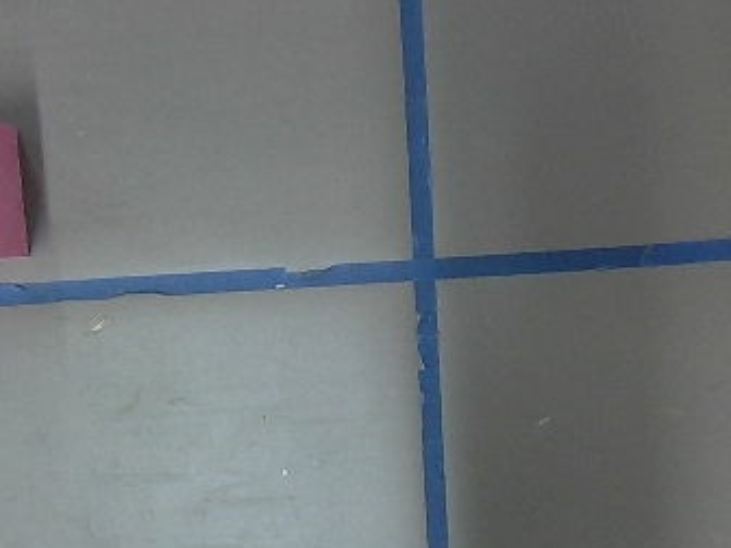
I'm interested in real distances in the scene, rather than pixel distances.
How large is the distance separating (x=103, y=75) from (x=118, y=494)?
0.194 meters

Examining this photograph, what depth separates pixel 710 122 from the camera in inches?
17.79

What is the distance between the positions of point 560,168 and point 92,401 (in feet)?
0.789

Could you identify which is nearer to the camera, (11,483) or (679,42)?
(679,42)

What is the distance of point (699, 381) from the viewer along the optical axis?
459 mm

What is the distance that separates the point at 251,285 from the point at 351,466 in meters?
0.096

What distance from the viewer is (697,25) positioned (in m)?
0.449

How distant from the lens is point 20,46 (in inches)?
18.38

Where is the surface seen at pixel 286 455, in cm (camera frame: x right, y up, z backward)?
(-3.7, -8.5, -47.2)

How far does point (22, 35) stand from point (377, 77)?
0.526 feet

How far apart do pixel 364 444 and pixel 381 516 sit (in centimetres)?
3.6

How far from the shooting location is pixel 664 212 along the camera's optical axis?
455mm

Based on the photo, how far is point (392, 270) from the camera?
0.464 meters

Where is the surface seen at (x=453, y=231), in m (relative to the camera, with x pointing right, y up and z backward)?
(0.040, 0.019, -0.461)

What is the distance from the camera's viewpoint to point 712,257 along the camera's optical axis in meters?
0.455

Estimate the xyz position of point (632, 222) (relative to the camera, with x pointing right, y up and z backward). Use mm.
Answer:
(119, 22, -456)

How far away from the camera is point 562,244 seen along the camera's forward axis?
0.459 meters

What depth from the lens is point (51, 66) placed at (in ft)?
1.530

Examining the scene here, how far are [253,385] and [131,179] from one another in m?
0.109
